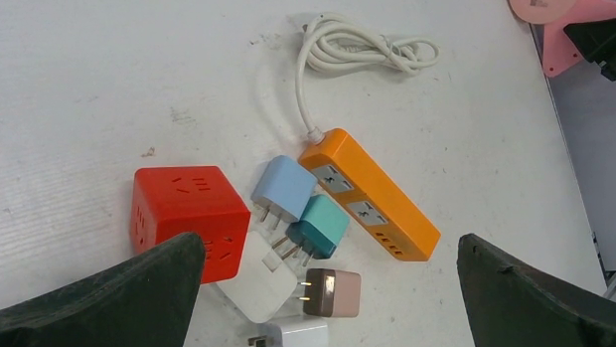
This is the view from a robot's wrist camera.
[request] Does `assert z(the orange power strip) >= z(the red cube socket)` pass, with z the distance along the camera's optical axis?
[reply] yes
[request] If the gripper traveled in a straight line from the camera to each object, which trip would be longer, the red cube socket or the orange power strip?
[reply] the orange power strip
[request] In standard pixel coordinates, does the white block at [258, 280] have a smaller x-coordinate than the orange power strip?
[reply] yes
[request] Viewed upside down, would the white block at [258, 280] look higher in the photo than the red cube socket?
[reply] yes
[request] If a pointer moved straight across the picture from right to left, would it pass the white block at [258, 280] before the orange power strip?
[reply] no
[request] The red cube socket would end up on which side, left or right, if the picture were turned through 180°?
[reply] right
